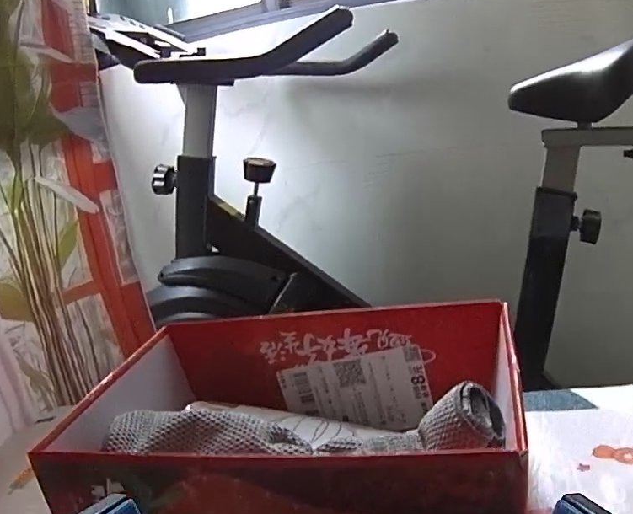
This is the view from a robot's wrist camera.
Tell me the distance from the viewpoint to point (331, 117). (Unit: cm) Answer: 125.4
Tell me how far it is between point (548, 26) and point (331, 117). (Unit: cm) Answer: 46.5
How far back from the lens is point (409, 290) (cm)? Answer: 129.4
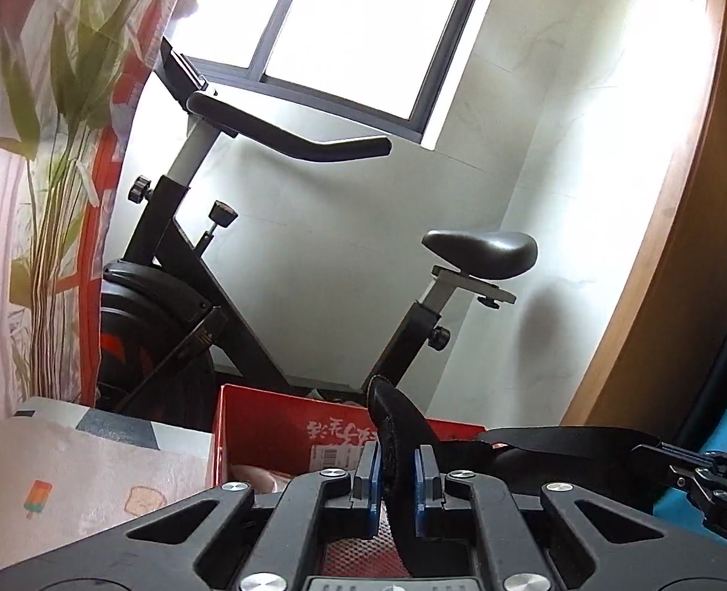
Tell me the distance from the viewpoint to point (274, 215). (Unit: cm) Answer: 111.6
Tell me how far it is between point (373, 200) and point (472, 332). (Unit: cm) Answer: 45.8
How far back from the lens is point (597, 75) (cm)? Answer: 92.9
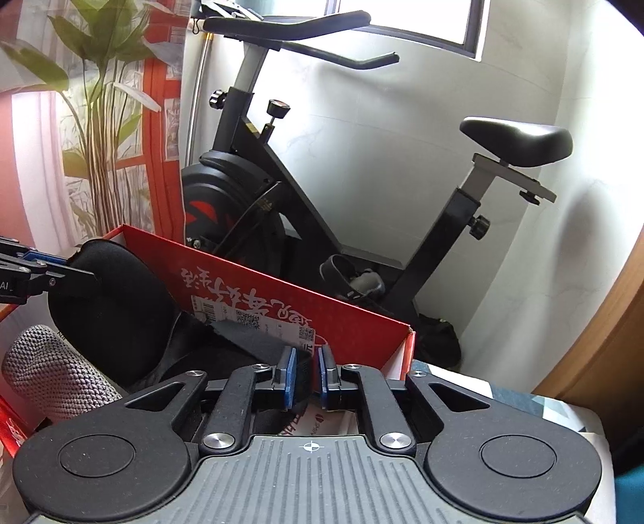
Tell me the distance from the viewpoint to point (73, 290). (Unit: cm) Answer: 15.4
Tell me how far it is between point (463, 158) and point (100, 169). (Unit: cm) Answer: 90.9
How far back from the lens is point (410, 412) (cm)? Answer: 7.8
